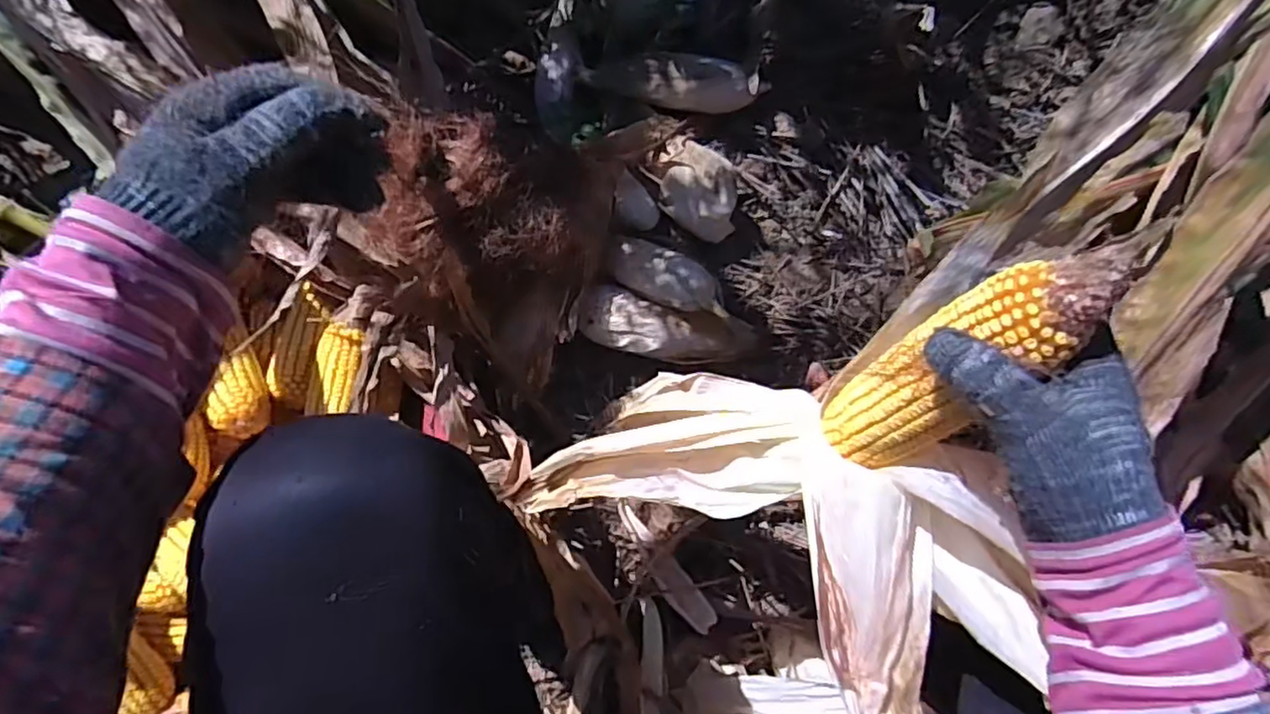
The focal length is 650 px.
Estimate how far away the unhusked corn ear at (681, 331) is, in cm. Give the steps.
Opposite edges: (580, 307), (755, 353)
Actual size ≈ 20.1 cm
Apparent size = √((755 - 580)² + (353 - 307)²) = 181 px
Distance from the camera = focal length × actual size / apparent size = 650 × 20.1 / 181 = 72.2 cm
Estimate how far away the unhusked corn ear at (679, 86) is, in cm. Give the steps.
Opposite edges: (580, 70), (757, 91)
Actual size ≈ 20.8 cm
Apparent size = √((757 - 580)² + (91 - 70)²) = 178 px
Distance from the camera = focal length × actual size / apparent size = 650 × 20.8 / 178 = 76.0 cm
